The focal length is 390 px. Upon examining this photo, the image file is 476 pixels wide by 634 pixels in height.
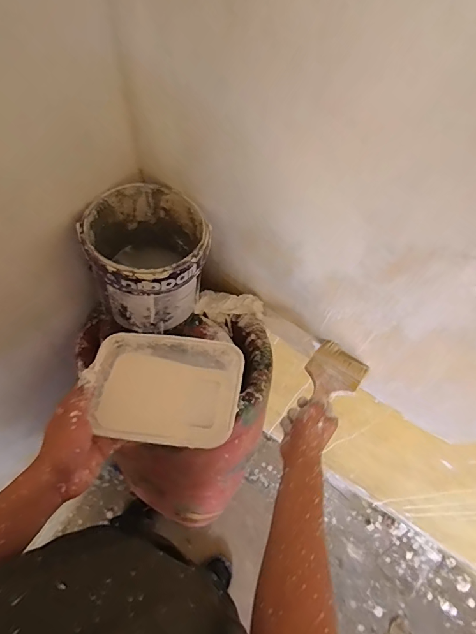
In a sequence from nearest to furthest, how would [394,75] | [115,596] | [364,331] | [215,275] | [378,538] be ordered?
[115,596] → [394,75] → [364,331] → [215,275] → [378,538]

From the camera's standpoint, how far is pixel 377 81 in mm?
345

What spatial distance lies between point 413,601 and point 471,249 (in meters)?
1.284

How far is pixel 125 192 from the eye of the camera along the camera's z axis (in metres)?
0.616

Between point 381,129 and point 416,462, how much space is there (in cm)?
79.5

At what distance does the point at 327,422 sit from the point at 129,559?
0.305 metres

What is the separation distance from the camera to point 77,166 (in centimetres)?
53.4

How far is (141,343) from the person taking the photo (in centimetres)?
46.9

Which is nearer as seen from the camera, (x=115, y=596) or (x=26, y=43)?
(x=115, y=596)

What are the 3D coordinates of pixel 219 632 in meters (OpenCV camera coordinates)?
(-0.017, 0.295, 0.369)

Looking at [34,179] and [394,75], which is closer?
[394,75]

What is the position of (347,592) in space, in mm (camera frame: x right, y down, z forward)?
(329, 829, 1186)

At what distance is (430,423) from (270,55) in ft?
2.138

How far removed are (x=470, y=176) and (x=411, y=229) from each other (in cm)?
8.6

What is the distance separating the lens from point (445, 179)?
1.245 ft

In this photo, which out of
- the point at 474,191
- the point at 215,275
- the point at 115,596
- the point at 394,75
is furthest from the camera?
the point at 215,275

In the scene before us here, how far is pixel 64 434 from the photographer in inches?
15.55

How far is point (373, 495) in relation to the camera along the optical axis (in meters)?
1.243

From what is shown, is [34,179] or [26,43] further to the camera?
[34,179]

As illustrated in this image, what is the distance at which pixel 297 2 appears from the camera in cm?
34.0

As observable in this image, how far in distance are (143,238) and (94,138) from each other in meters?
0.204

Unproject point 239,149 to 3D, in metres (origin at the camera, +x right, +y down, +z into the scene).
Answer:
(0.002, -0.207, 0.489)

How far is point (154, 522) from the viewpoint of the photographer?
1248 millimetres
